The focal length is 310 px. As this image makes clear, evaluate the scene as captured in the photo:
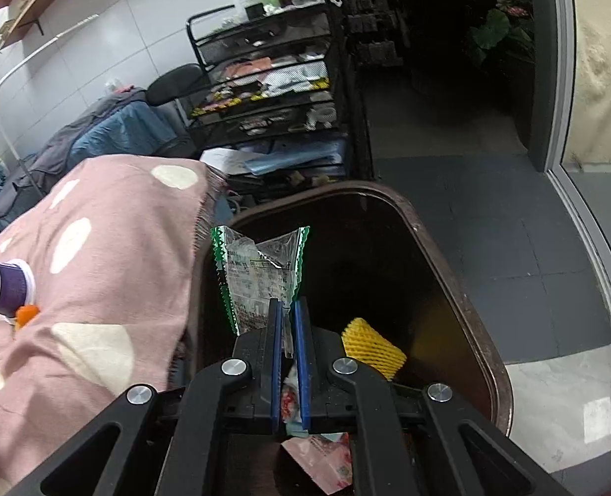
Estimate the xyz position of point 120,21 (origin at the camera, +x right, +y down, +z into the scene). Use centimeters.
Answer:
(-83.4, -103.4, 91.3)

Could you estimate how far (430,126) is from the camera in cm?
167.9

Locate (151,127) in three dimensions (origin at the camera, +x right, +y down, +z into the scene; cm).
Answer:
(-64.7, -50.6, 110.0)

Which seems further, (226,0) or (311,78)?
(226,0)

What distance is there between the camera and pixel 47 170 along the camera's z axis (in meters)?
0.737

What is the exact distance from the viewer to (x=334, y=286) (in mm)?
386

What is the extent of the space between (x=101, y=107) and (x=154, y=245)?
1.099m

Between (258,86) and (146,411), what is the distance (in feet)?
1.881

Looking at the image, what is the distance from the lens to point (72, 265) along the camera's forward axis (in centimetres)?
23.2

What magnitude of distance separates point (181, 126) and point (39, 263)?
1119mm

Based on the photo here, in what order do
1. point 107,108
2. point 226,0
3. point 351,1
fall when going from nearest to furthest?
point 226,0 → point 107,108 → point 351,1

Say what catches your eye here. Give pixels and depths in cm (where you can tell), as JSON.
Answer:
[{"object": "yellow foam net", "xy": [372, 346]}, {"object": "pink spotted blanket", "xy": [108, 259], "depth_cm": 23.4}, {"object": "pink packet", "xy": [326, 461], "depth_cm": 29.6}, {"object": "open dark bin", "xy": [372, 267], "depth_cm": 35.3}, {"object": "purple cup", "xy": [8, 291]}]

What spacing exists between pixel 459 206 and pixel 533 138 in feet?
1.976

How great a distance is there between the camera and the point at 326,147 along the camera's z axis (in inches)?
27.54

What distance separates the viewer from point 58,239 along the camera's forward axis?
0.275 meters

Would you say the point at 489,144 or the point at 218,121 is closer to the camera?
the point at 218,121

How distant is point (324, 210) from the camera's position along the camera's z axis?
32.5cm

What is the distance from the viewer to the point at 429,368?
27.8 cm
